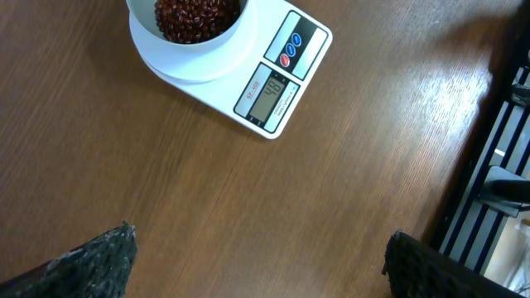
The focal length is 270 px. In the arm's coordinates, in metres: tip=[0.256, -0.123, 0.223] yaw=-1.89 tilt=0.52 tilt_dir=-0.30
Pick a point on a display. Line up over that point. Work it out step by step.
Display: pixel (275, 87)
Where the gripper would land: (266, 189)
Gap right in the image ≈ 0.009 m
Gap up in the image ≈ 0.122 m
Image right, in the arm's axes = (cos(yaw), sin(yaw)) = (cos(-1.89), sin(-1.89)) = (-0.314, -0.949)
Image up, in the arm's axes = (-sin(yaw), cos(yaw)) = (0.949, -0.314)
Move = gap right · image right + gap up · image up = 0.009 · (-0.314, -0.949) + 0.122 · (0.949, -0.314) = (0.113, -0.047) m
Target = tip + move = (0.256, -0.123) + (0.113, -0.047) = (0.369, -0.170) m
Length of the move = √(0.113² + (-0.047)²) = 0.122 m
Lined up already (within 0.02 m)? 0.122 ≥ 0.02, so no
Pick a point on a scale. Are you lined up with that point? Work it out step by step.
Scale: pixel (247, 77)
Where the gripper would land: (266, 189)
Gap right in the image ≈ -0.023 m
Gap up in the image ≈ 0.131 m
Image right, in the arm's axes = (cos(yaw), sin(yaw)) = (cos(-1.89), sin(-1.89)) = (-0.314, -0.949)
Image up, in the arm's axes = (-sin(yaw), cos(yaw)) = (0.949, -0.314)
Move = gap right · image right + gap up · image up = -0.023 · (-0.314, -0.949) + 0.131 · (0.949, -0.314) = (0.132, -0.019) m
Target = tip + move = (0.256, -0.123) + (0.132, -0.019) = (0.388, -0.142) m
Length of the move = √(0.132² + (-0.019)²) = 0.133 m
Lined up (within 0.02 m)? 0.133 ≥ 0.02, so no
